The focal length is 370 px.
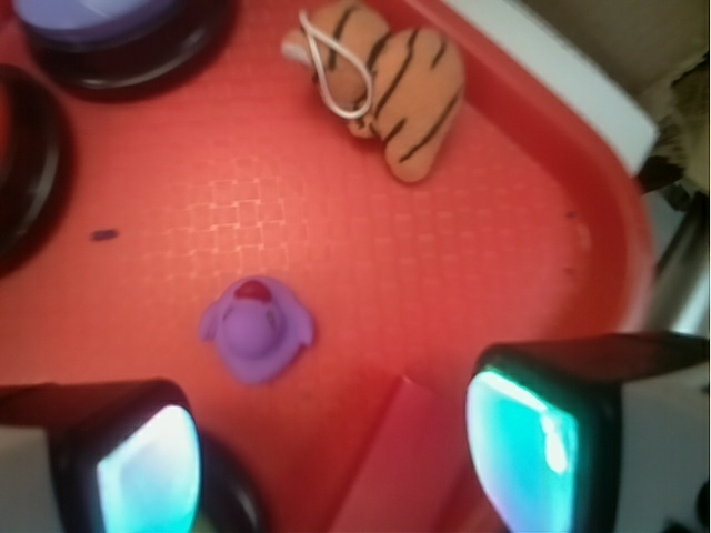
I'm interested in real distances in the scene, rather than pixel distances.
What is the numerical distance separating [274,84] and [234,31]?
28 mm

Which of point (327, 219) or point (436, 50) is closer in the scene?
point (436, 50)

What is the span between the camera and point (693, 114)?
15.0 cm

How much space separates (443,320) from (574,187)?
2.99 inches

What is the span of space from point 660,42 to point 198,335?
228 millimetres

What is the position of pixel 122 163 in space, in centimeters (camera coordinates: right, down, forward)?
(-8.0, -4.0, 13.2)

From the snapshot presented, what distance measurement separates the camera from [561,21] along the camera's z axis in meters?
0.158

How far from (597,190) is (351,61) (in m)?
0.105

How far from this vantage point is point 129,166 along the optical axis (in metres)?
0.132

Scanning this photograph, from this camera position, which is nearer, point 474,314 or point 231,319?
point 231,319

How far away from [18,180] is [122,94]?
0.163ft

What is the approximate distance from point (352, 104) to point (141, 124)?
3.14 inches

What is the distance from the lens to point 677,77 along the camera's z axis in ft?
0.476

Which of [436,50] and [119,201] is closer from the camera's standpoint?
[436,50]

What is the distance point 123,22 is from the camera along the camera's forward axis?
109 mm

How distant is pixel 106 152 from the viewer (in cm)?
13.2

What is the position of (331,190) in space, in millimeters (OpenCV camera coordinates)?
(-2, -30, 136)

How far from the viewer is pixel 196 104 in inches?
5.35

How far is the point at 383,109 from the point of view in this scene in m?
0.117

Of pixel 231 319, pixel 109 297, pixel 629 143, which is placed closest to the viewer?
pixel 231 319

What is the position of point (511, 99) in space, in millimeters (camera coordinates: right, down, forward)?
(67, -66, 136)

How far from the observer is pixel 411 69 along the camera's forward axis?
0.357 feet

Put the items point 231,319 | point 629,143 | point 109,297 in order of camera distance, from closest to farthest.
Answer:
1. point 231,319
2. point 109,297
3. point 629,143
